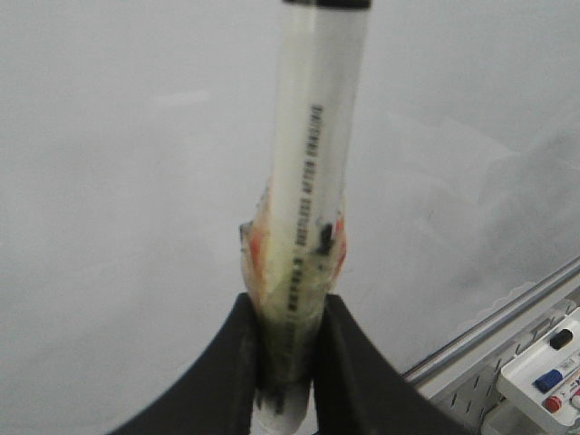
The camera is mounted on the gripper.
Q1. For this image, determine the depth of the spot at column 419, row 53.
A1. 22.4 centimetres.

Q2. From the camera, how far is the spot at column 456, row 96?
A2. 25.6 centimetres.

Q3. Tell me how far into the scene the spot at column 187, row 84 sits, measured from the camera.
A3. 16.0 centimetres.

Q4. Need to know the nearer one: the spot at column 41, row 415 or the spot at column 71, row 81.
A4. The spot at column 71, row 81.

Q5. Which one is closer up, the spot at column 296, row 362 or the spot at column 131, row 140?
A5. The spot at column 296, row 362.

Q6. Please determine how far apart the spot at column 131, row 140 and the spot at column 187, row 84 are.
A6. 2.8 centimetres.

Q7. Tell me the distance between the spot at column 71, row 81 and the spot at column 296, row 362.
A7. 10.7 centimetres.

